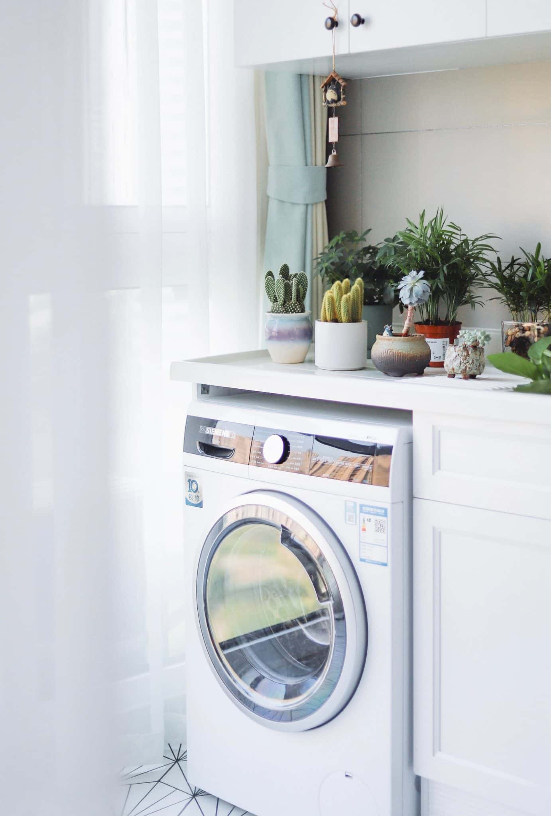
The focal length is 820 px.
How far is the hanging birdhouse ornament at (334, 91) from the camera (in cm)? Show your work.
Edges: (333, 71), (333, 108)
True size ≈ 9.0 cm
Apparent size = 108 - 71 = 37 px
Depth = focal length × true size / apparent size = 820 × 9.0 / 37 = 199.5 cm
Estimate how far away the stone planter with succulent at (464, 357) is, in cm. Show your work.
Edges: (467, 329), (467, 379)
True size ≈ 9.9 cm
Apparent size = 379 - 329 = 50 px
Depth = focal length × true size / apparent size = 820 × 9.9 / 50 = 162.4 cm
